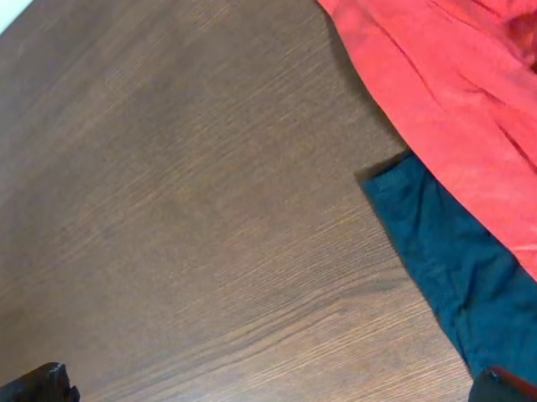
Next target the salmon-pink cloth garment seen at (533, 86): what gripper-frame move gets the fingertips there? -> 16.5 cm to the right / 4.1 cm up / 21.4 cm forward
You're trying to reach the navy cloth garment seen at (512, 329). Move left or right? -> right
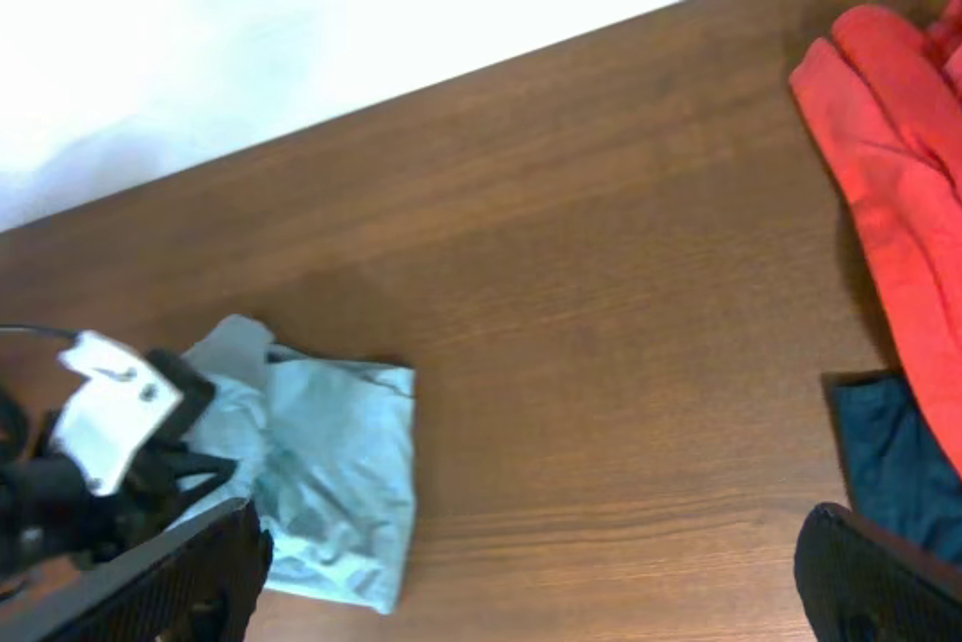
Next target the orange-red garment seen at (953, 109): what gripper-frame move gets the fingertips there? -> 27.6 cm to the right / 4.1 cm up / 33.0 cm forward
You're trying to reach the navy cloth garment seen at (911, 493). Move left or right? -> right
